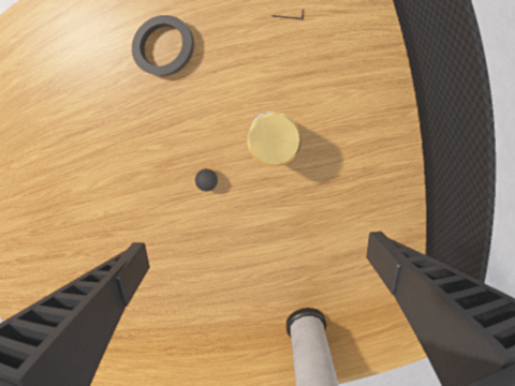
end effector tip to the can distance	27.8 centimetres
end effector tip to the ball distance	36.1 centimetres
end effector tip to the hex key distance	44.7 centimetres
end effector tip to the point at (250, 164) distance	38.8 centimetres
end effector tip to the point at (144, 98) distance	44.5 centimetres
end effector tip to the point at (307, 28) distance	44.5 centimetres
